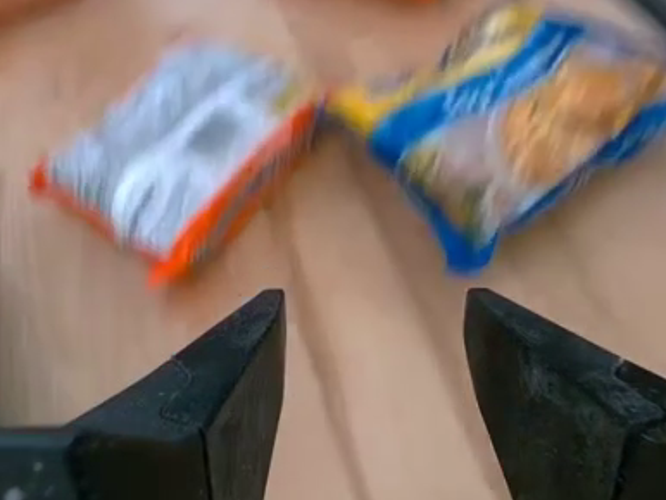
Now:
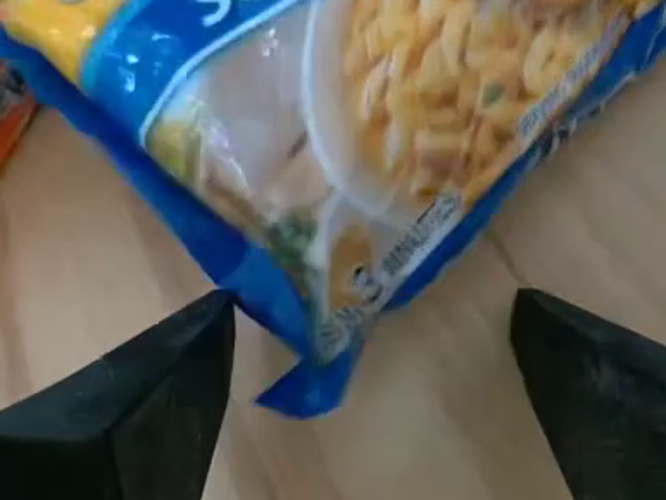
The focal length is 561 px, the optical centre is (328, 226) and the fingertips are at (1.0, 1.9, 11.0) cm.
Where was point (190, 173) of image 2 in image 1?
[427, 169]
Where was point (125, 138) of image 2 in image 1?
[390, 158]
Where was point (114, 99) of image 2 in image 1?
[394, 139]
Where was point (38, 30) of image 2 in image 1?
[356, 110]
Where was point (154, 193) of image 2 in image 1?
[402, 180]
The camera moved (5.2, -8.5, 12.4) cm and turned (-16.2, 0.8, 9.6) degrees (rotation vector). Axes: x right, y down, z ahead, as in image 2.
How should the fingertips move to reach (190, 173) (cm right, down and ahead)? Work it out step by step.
In image 1: (427, 169)
Lens distortion: small
With the camera's turn undone = (427, 169) rotated by (16.2, -0.8, -9.6) degrees = (401, -16)
Parallax in x = 401 - 190 = 211 px
Pixels from centre = 401 - 328 = 73 px
Depth = (focal length * move right - pixels from centre * move ahead) / parallax = (561 * 5.2 - 73 * 12.4) / 211 = (2917.2 - 905.2) / 211 = 2012 / 211 = 9.5 cm
Right of the camera = (x - centre x) * depth / focal length = (190 - 328) * 9.5 / 561 = -2.3 cm
Down from the camera = (y - centre y) * depth / focal length = (173 - 226) * 9.5 / 561 = -0.9 cm
From the fingertips = (right, down, depth) - fingertips = (-2.3, -0.9, 9.5) - (1.0, 1.9, 11.0) = (-3.3, -2.8, -1.5) cm
Between the fingers? no
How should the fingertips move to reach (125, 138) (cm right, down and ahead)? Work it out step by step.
In image 1: (390, 158)
Lens distortion: small
With the camera's turn undone = (390, 158) rotated by (16.2, -0.8, -9.6) degrees = (360, -22)
Parallax in x = 360 - 125 = 235 px
Pixels from centre = 360 - 328 = 32 px
Depth = (focal length * move right - pixels from centre * move ahead) / parallax = (561 * 5.2 - 32 * 12.4) / 235 = (2917.2 - 396.8) / 235 = 2520.4 / 235 = 10.7 cm
Right of the camera = (x - centre x) * depth / focal length = (125 - 328) * 10.7 / 561 = -3.9 cm
Down from the camera = (y - centre y) * depth / focal length = (138 - 226) * 10.7 / 561 = -1.7 cm
From the fingertips = (right, down, depth) - fingertips = (-3.9, -1.7, 10.7) - (1.0, 1.9, 11.0) = (-4.9, -3.6, -0.3) cm
Between the fingers? no
